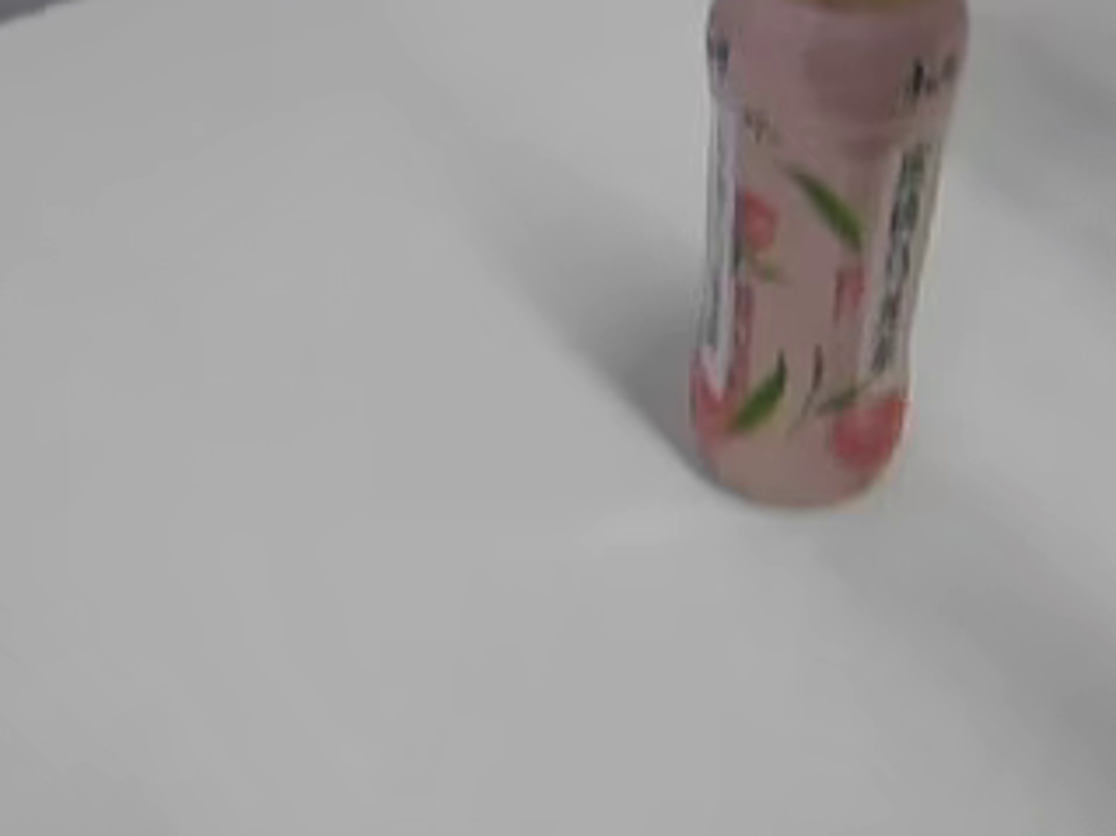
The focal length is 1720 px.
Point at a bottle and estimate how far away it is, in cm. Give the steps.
Position in the image: (841, 19)
Edge pixels: (715, 115), (940, 153)
Apparent size = √((940 - 715)² + (153 - 115)²) = 228 px
True size ≈ 5.5 cm
Depth = focal length × true size / apparent size = 1720 × 5.5 / 228 = 41.5 cm
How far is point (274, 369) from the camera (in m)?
0.551
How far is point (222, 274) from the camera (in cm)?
58.5
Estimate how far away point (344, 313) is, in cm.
57.1
